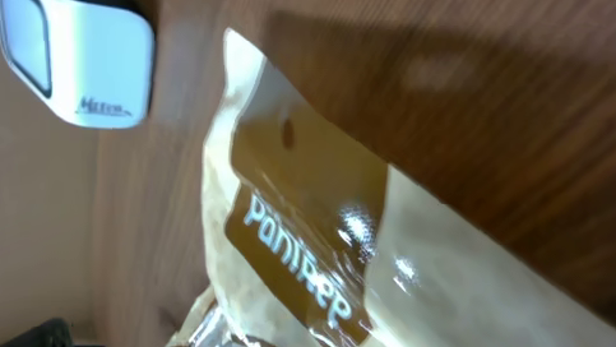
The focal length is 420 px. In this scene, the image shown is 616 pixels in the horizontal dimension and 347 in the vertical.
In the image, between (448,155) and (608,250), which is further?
(448,155)

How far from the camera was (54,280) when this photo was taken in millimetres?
715

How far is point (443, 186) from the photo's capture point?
0.105 m

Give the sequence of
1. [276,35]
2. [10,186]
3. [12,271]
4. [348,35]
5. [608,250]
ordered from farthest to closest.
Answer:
[12,271], [10,186], [276,35], [348,35], [608,250]

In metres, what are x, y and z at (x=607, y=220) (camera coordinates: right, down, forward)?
(0.053, 0.008, 0.078)

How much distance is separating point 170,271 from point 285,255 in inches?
9.07

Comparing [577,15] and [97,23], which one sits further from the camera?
[97,23]

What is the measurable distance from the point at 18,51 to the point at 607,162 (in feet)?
1.151

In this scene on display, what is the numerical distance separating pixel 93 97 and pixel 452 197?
26.0 cm

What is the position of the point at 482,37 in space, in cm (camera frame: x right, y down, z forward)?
(3.7, -2.9, 9.3)

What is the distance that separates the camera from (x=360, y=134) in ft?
0.415

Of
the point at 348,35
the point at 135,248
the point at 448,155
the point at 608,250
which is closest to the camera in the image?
the point at 608,250

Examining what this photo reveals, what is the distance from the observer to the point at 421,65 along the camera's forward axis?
106 millimetres

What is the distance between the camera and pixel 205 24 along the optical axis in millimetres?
210

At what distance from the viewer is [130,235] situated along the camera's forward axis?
42.7cm

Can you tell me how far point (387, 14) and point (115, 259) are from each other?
518 mm

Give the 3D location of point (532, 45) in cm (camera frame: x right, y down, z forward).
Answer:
(4.4, -2.5, 8.5)

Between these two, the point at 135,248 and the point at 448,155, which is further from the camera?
the point at 135,248

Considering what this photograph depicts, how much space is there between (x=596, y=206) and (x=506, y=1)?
4.3 centimetres

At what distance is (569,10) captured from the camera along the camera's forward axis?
0.261 ft

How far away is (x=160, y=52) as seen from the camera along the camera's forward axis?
275 millimetres

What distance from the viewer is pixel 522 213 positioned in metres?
0.090

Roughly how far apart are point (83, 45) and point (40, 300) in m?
0.696
